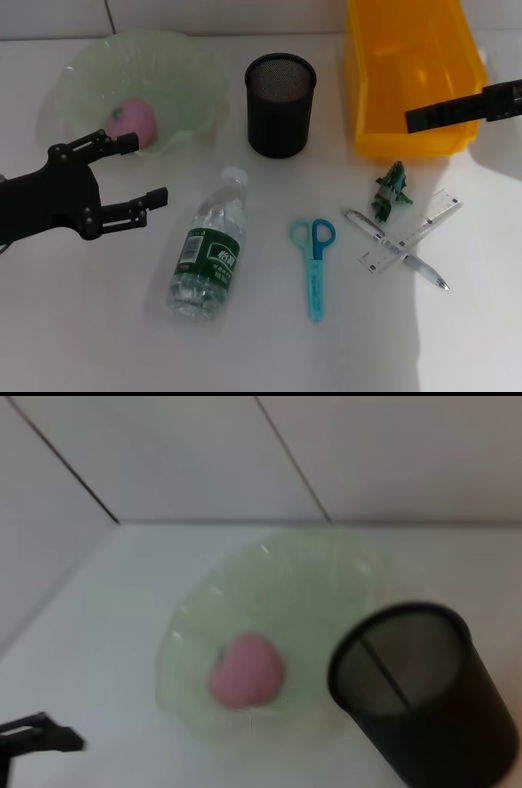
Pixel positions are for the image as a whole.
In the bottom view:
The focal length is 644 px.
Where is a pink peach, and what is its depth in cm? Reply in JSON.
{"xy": [247, 672], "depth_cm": 52.1}
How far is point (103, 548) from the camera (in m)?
0.939
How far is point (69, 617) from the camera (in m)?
0.856
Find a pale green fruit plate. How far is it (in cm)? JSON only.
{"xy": [329, 579], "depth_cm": 57.7}
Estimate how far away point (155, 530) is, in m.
0.886
